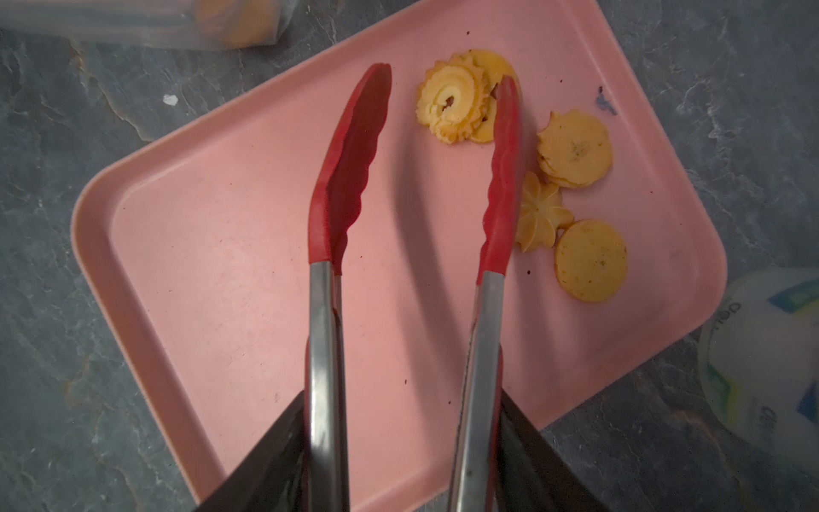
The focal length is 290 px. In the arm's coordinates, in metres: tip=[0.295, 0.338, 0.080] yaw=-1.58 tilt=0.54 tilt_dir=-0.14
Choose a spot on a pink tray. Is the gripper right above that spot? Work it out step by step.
Pink tray: at (189, 233)
Where the gripper would land: (395, 354)
Offset right in the picture ~ -0.115 m
Offset up in the picture ~ 0.062 m
Picture right, in the arm's axes = (cos(yaw), sin(yaw)) = (cos(-1.58), sin(-1.58)) = (-0.009, -1.000)
Picture up, in the arm's axes = (-sin(yaw), cos(yaw)) = (1.000, -0.009)
Move = offset right * picture right + offset up * picture up = -0.115 * (-0.009, -1.000) + 0.062 * (1.000, -0.009) = (0.063, 0.114) m
Goal = tip + move = (0.295, 0.338) + (0.063, 0.114) = (0.358, 0.452) m
Length of the move = sqrt(0.063**2 + 0.114**2) = 0.130 m
Lined up (within 0.02 m)? 0.130 >= 0.02, so no
